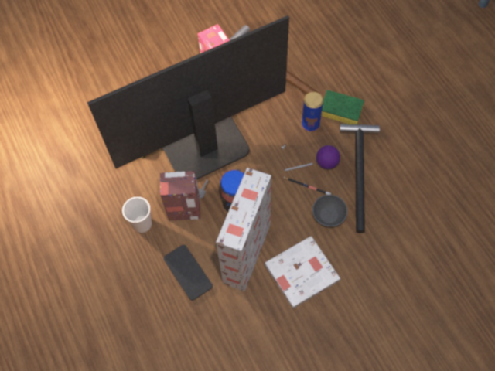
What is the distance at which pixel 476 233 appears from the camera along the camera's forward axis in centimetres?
182.3

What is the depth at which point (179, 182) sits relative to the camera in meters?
1.721

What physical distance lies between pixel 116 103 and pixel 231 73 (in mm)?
305

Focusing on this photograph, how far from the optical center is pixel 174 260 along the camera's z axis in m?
1.799

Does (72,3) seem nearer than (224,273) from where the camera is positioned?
No

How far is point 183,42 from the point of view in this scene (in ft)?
6.944

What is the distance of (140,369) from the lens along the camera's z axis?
5.536 feet

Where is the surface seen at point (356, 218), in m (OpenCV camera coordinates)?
(0.291, 0.088, 1.830)

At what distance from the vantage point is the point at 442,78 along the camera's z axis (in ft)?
6.689

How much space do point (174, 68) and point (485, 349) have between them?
3.350 feet

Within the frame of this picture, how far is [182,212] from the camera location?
181.0 centimetres

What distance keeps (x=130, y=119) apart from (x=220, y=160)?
0.351 metres

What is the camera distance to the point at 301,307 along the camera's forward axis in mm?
1746

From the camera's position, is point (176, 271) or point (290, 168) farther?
point (290, 168)

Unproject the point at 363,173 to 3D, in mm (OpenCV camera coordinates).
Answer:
(318, -33, 1882)

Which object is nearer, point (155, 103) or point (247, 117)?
point (155, 103)

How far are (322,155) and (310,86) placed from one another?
0.830 feet
